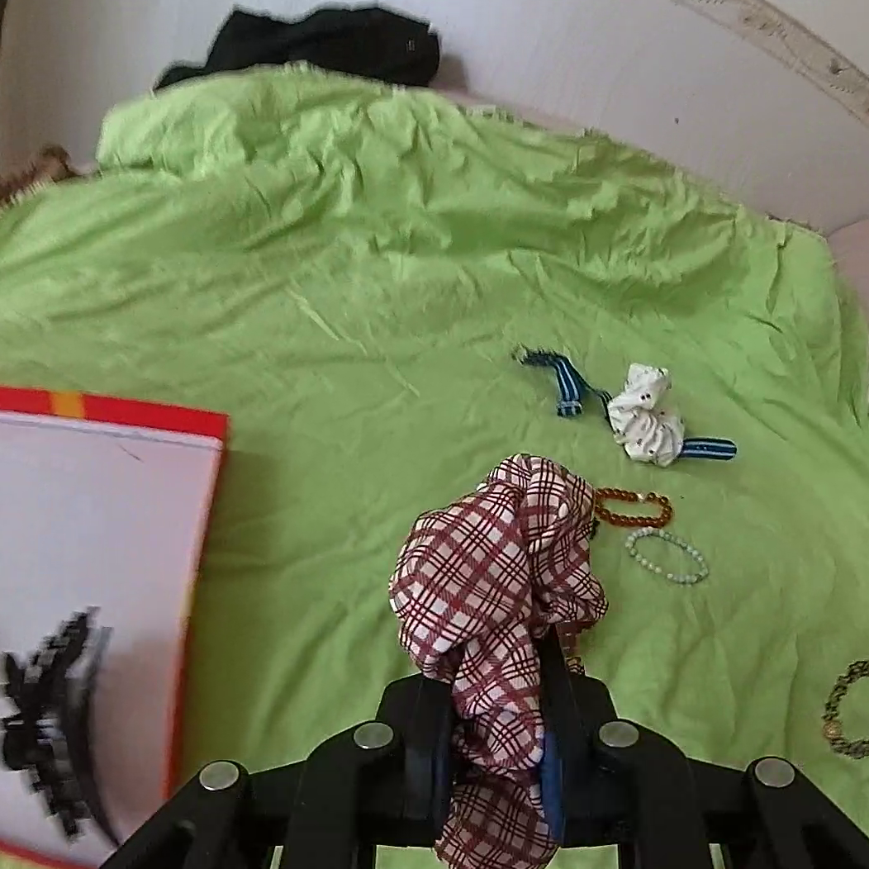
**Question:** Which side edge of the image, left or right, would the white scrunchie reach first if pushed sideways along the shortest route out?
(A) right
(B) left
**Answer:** (A) right

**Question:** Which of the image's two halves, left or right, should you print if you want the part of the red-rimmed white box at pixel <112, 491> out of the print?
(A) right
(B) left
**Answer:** (A) right

